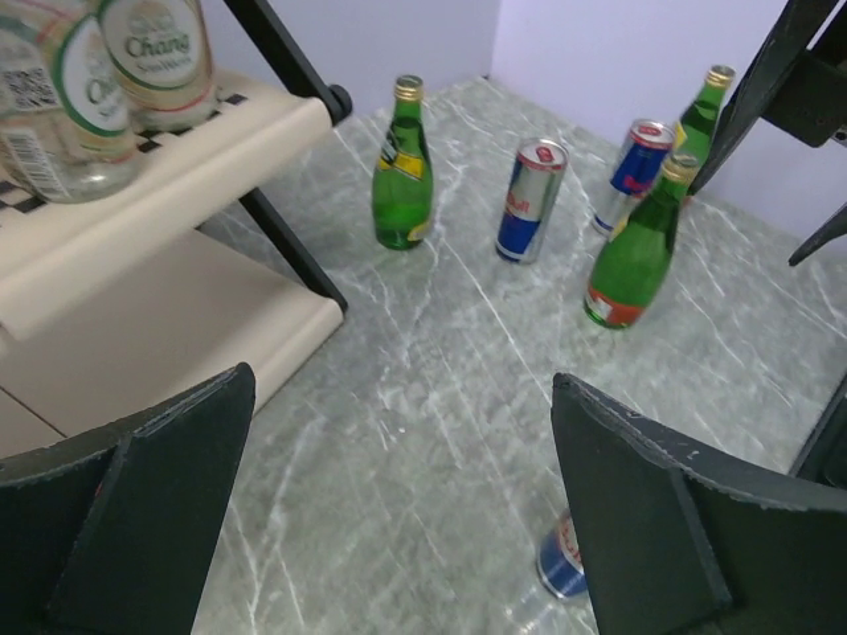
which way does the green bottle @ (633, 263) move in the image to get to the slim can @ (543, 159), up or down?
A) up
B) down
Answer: A
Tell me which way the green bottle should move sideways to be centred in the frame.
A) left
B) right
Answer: A
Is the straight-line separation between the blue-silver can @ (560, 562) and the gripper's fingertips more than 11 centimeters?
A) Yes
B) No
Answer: A
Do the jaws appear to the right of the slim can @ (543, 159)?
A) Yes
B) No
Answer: B
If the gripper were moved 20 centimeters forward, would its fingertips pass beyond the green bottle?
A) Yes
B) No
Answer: B
